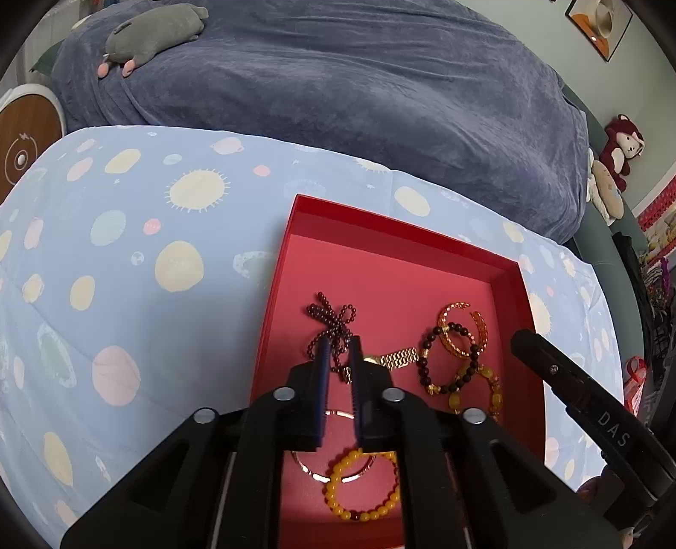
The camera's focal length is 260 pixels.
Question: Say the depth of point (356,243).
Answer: 23.8 centimeters.

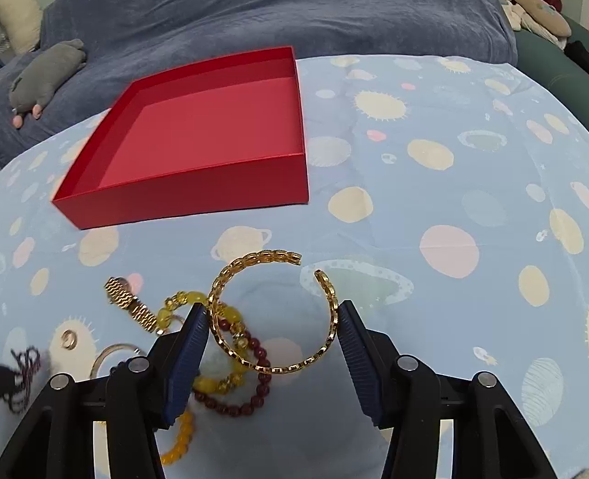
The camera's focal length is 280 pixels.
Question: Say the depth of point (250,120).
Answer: 29.7 centimeters.

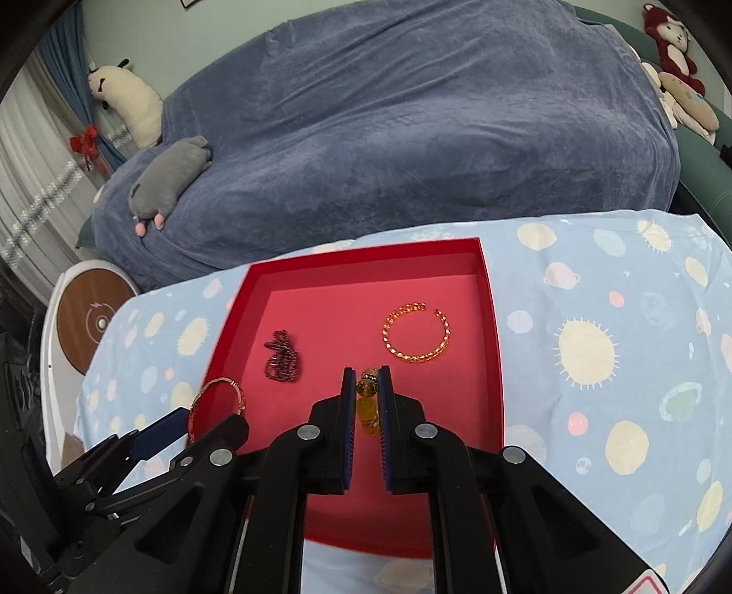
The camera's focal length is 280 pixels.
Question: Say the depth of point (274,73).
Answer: 80.2 centimeters.

